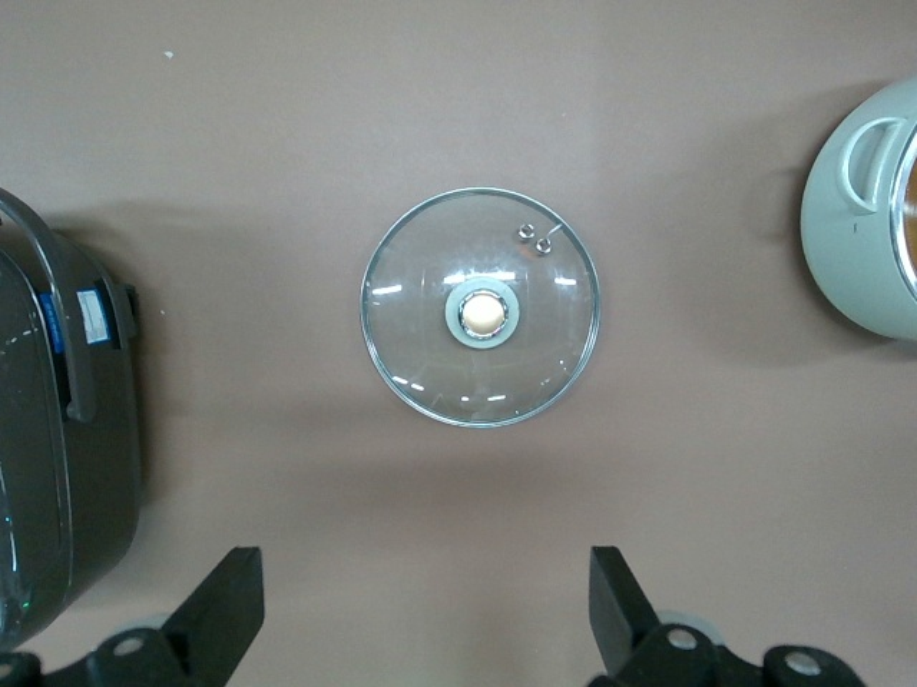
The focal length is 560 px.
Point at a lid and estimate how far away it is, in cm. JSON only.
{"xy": [479, 308], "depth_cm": 52.0}
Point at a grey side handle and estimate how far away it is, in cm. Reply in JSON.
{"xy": [80, 408], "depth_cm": 42.7}
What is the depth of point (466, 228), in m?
0.547
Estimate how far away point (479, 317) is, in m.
0.521
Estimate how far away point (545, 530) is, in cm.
59.1
